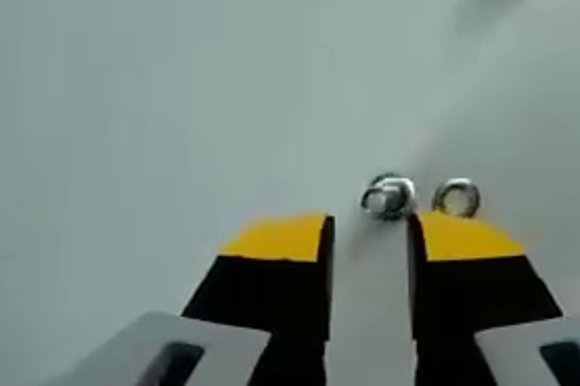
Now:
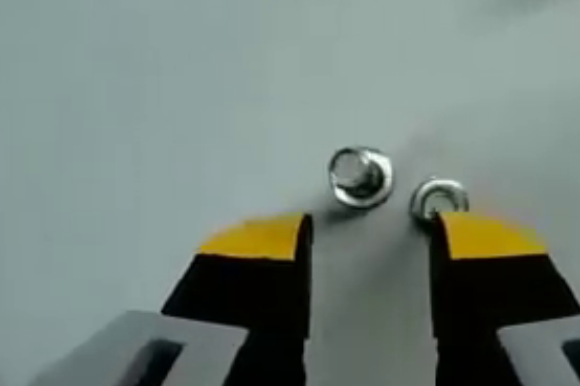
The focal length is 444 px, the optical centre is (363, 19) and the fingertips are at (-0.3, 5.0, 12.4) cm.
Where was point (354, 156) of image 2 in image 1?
[378, 185]
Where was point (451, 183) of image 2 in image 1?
[462, 180]
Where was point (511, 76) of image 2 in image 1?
[485, 83]
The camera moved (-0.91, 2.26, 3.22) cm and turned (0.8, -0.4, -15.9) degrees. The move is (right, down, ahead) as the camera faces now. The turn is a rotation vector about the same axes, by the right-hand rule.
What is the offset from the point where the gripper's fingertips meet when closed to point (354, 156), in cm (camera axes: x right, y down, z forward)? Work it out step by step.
Same point in image 1: (378, 185)
Lens distortion: too large to triangulate
Estimated depth ≈ 13.5 cm
Right of the camera = (x − centre x) × depth ÷ focal length = (354 − 363) × 13.5 ÷ 444 = -0.3 cm
Down from the camera = (y − centre y) × depth ÷ focal length = (156 − 19) × 13.5 ÷ 444 = 4.2 cm
Offset = (right, down, depth) − fingertips = (-0.3, 4.2, 13.5) − (-0.3, 5.0, 12.4) = (0.0, -0.8, 1.1) cm
Between the fingers? maybe
